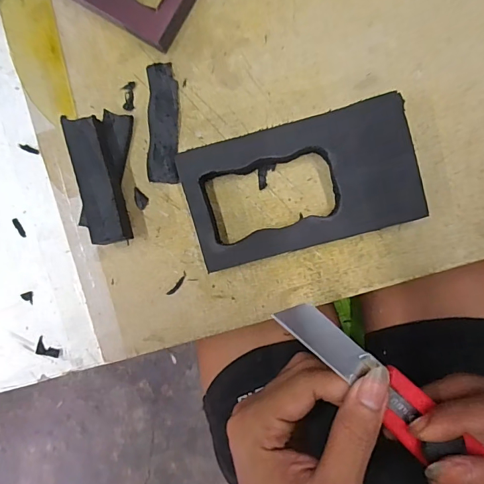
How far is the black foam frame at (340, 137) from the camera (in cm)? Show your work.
Opposite edges: (191, 219), (416, 154)
Real span ~ 15.2 cm
Span in the image = sqrt((416 - 191)**2 + (219 - 154)**2) = 234 px
Focal length ~ 410 px
Depth = focal length * real span / span in the image = 410 * 15.2 / 234 = 26.6 cm
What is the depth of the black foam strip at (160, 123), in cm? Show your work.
Opposite edges: (162, 62), (163, 183)
Real span ~ 8.4 cm
Span in the image = sqrt((163 - 162)**2 + (183 - 62)**2) = 121 px
Depth = focal length * real span / span in the image = 410 * 8.4 / 121 = 28.5 cm
